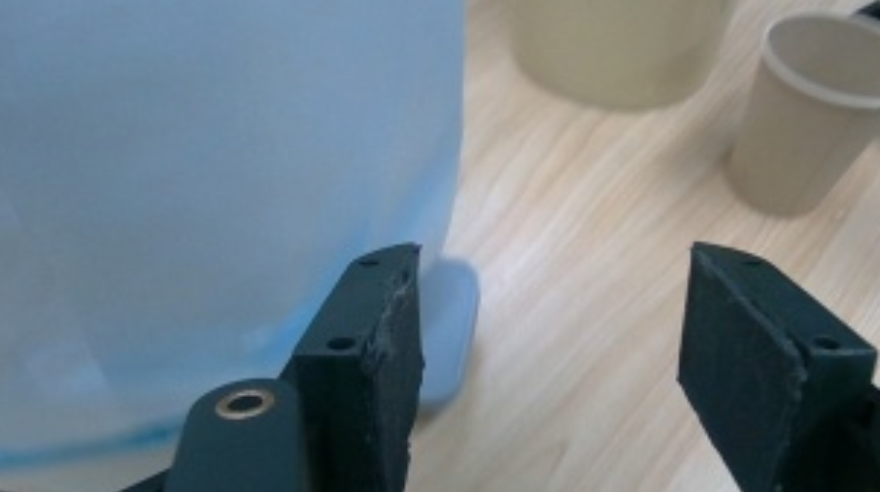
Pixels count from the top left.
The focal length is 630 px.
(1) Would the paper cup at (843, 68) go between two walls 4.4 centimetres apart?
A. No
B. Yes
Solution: A.
